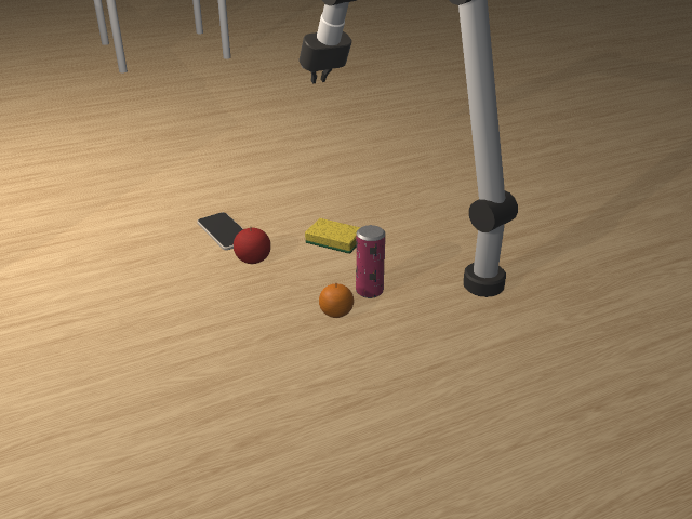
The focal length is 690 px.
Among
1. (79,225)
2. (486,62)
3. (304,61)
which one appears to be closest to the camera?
(486,62)

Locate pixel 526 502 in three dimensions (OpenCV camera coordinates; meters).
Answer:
(0.241, 0.324, 0.929)

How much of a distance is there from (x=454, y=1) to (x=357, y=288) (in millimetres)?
532

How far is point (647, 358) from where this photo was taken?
117.2 cm

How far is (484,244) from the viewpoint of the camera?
1.275 metres

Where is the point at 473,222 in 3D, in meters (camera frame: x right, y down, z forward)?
(0.231, -0.068, 1.263)

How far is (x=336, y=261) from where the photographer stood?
142.5 cm

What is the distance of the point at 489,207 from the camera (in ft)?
3.997

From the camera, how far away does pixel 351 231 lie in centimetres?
147.0

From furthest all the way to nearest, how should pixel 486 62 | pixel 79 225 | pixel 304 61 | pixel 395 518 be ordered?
pixel 79 225 > pixel 304 61 > pixel 486 62 > pixel 395 518

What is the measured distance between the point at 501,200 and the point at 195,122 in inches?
44.68

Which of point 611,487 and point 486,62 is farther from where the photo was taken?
point 486,62

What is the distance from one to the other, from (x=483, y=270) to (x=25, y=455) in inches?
32.43

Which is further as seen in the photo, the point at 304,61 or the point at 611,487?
the point at 304,61

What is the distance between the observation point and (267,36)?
284.0 cm

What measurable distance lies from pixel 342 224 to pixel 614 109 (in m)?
1.126

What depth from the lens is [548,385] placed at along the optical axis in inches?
43.98

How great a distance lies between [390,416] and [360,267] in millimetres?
319

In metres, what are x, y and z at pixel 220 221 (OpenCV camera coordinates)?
(-0.280, -0.085, 1.547)

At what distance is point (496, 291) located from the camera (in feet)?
4.307

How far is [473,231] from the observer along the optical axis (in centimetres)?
152.3

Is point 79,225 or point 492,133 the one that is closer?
point 492,133

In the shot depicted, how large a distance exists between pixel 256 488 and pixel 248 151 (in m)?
1.119
